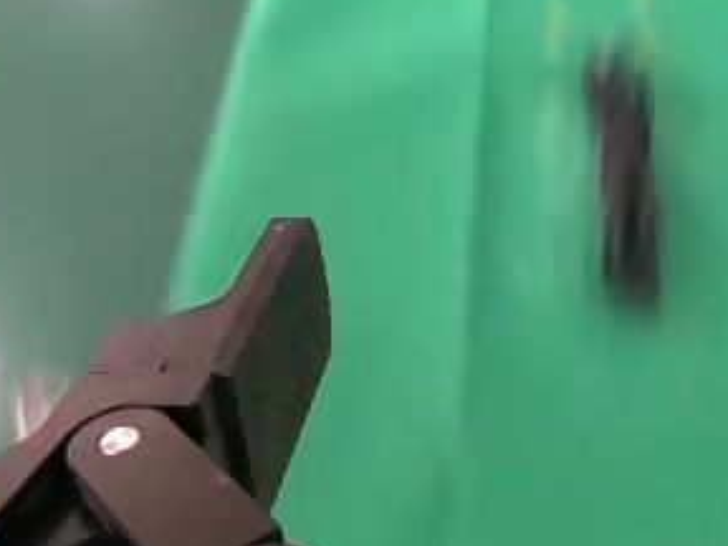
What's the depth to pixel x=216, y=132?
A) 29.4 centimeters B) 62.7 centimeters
B
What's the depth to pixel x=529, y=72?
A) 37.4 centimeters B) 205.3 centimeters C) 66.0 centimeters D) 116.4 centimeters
C
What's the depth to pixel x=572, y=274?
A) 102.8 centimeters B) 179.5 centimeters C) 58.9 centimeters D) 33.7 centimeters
C
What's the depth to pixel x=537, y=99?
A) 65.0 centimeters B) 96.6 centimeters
A
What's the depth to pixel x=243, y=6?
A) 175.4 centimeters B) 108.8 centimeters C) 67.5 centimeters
C
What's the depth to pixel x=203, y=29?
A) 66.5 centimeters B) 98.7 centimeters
A
